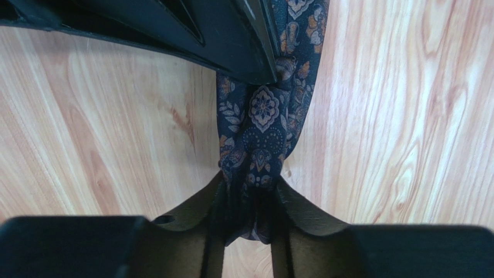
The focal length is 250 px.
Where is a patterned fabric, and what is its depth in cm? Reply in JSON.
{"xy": [261, 111], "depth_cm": 10.9}
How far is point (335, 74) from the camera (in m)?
0.13
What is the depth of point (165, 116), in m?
0.14
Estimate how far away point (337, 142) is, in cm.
14.3
